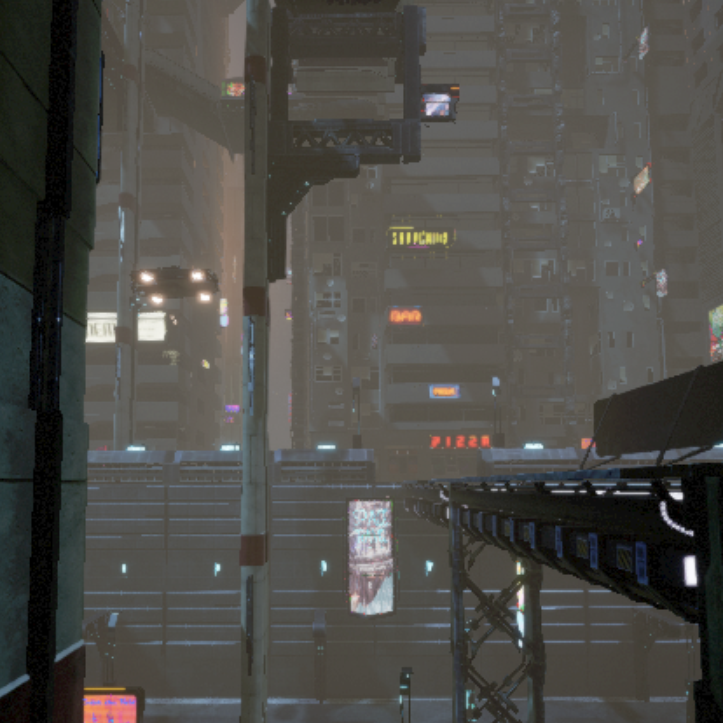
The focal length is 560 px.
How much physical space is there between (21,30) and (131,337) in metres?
33.6

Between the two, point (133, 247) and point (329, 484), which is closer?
point (329, 484)

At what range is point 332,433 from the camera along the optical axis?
44.9m

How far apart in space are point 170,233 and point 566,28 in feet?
130

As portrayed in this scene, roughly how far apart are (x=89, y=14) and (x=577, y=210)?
48873 millimetres

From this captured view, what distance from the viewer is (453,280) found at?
148ft

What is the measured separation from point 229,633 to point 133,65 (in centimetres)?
3743

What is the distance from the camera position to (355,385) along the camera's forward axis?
36252mm

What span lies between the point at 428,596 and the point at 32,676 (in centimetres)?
2887

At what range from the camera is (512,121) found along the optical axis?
52492 mm

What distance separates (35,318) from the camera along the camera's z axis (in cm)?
538

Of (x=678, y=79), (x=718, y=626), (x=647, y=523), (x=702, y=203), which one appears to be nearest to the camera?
(x=718, y=626)

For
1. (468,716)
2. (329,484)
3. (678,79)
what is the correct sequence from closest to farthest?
(468,716) < (329,484) < (678,79)

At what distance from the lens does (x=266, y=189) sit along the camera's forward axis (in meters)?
23.1

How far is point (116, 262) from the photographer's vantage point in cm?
4610

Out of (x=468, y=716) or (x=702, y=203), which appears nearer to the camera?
(x=468, y=716)

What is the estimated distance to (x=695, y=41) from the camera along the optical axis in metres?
54.4

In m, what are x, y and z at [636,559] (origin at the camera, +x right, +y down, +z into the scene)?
(3.61, 2.64, 7.28)

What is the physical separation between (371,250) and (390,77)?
598 inches

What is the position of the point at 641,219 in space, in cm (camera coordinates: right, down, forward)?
(2322, -1143, 5023)

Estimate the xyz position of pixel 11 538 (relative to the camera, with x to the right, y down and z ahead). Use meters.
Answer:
(-3.02, 1.53, 4.49)

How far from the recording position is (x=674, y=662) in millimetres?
30639

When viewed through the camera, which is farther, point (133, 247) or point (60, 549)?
point (133, 247)
